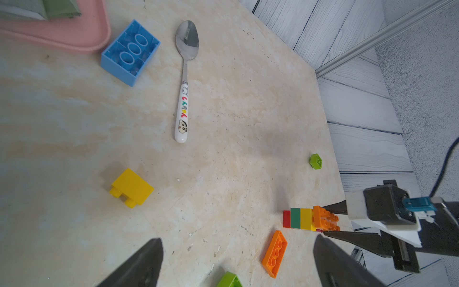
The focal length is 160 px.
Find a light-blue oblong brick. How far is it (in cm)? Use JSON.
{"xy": [130, 52], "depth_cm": 17.3}
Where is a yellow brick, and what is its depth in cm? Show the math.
Location: (131, 187)
Edge pixels: (117, 178), (144, 200)
Span in pixels = sqrt((144 - 117)^2 + (200 - 178)^2) = 35 px
True span ≈ 3.2 cm
Depth = focal length * true span / span in pixels = 160 * 3.2 / 35 = 14.6 cm
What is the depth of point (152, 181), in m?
0.181
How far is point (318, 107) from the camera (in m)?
0.677
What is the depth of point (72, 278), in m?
0.127
